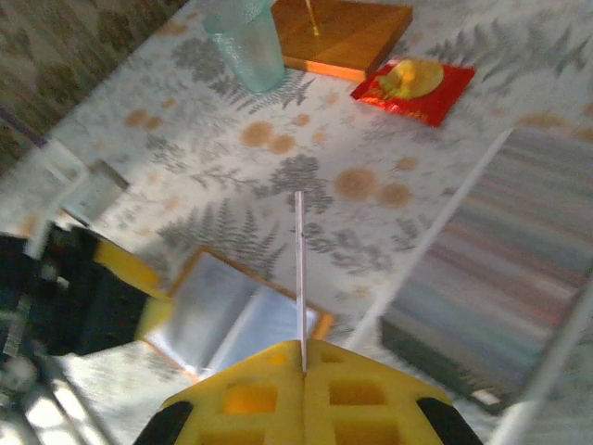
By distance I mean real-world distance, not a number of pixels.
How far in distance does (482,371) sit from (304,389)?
17.8cm

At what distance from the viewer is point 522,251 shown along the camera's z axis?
0.748ft

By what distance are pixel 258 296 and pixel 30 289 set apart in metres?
0.166

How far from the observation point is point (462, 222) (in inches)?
9.81

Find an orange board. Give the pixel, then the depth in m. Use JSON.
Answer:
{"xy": [347, 33], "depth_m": 0.447}

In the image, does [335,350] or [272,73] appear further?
[272,73]

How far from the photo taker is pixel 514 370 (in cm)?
19.9

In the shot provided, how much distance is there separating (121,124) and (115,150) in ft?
0.167

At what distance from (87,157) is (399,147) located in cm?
43.2

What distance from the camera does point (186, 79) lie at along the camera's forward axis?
0.536 m

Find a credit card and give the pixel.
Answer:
(300, 269)

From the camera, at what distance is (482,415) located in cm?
23.7

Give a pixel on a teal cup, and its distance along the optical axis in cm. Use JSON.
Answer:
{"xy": [246, 38], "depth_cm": 40.0}

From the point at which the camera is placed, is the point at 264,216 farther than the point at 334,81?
No

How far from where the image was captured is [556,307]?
0.683 ft

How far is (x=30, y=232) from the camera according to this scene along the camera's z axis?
471 millimetres

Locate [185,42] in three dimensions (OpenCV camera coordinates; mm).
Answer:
(-187, -296, 591)

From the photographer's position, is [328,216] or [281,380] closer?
[281,380]

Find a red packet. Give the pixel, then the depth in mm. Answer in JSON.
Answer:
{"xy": [411, 84], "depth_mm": 368}

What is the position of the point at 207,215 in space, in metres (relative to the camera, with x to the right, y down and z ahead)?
(-0.101, -0.007, 0.395)

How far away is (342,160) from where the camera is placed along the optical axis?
1.237 ft
